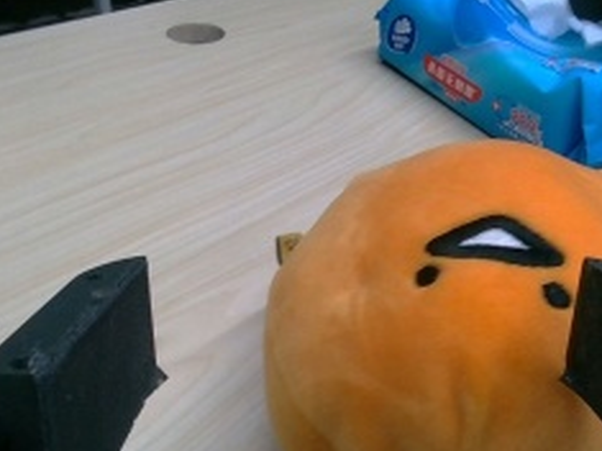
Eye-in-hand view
**Question:** The orange plush toy seen at (x=436, y=416) — depth (millimeters)? Roughly is fine.
**Answer:** 113

**Question:** distance camera the wipe pack seen at (x=539, y=80)
In millimeters, please. Roughly is fine.
**Answer:** 326

**Question:** Could you check if the surface at (x=203, y=303) is closer to the camera than 490 millimetres?
**Answer:** Yes.

**Question:** Is the distance from the camera to the surface at (x=252, y=352) smaller than the distance from the camera to the surface at (x=162, y=49)?
**Answer:** Yes.

**Question:** Depth-wise, which is further back, the surface at (x=252, y=319) or the surface at (x=490, y=185)?
**Answer:** surface at (x=252, y=319)

**Question:** What's the as-the-crow-flies distance from the wipe pack seen at (x=539, y=80) to the surface at (x=98, y=252) (millimeters)? Roughly is fine.
**Answer:** 262

**Question:** Guess how far the surface at (x=98, y=252) is from the lens. In millimeters, please. Roughly is fine.
**Answer:** 265

